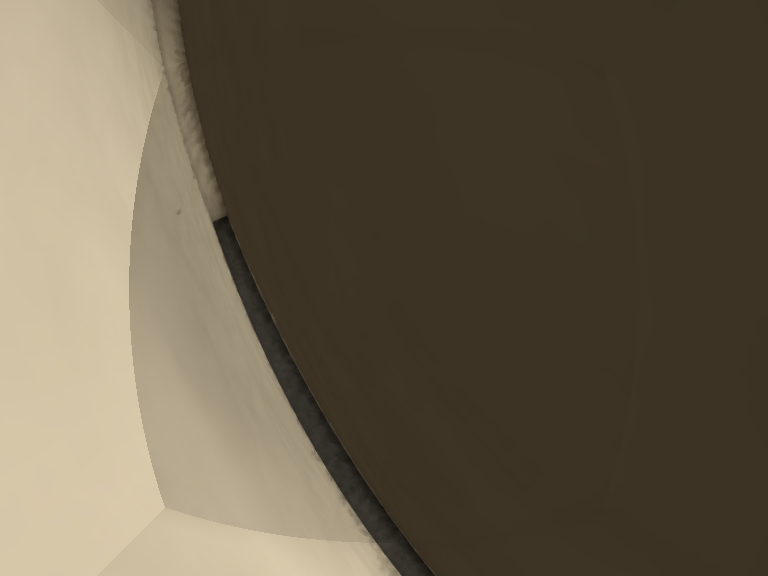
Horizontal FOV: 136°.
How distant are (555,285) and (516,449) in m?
0.126

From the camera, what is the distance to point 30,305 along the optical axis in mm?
82

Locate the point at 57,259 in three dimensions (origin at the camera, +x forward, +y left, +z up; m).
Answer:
(0.117, 0.185, 0.016)

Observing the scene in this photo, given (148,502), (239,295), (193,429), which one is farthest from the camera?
(239,295)

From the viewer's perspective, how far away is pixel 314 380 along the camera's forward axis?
56.94 inches

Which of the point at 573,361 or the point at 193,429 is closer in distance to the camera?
the point at 573,361

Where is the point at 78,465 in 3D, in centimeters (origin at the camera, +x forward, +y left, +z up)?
(7.5, 12.4, -7.2)

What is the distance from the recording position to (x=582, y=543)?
0.142m

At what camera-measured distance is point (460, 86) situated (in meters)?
0.106

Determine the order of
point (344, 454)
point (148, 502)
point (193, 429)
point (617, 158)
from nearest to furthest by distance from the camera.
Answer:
1. point (617, 158)
2. point (148, 502)
3. point (193, 429)
4. point (344, 454)

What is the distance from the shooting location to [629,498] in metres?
0.101

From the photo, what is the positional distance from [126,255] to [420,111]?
0.293 metres

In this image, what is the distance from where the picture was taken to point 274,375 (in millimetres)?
2277

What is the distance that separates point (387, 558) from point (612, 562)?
2181 mm

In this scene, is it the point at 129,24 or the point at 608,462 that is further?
the point at 129,24

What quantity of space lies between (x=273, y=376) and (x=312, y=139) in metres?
2.173

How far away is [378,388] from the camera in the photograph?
417 mm

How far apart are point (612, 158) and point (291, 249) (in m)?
0.521

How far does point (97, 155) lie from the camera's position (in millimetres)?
213

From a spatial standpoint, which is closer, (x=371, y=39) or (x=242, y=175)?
(x=371, y=39)

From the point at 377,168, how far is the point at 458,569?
3.196ft

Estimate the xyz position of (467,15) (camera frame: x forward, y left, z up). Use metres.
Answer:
(0.084, -0.030, 0.097)

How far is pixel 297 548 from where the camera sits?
0.292 metres
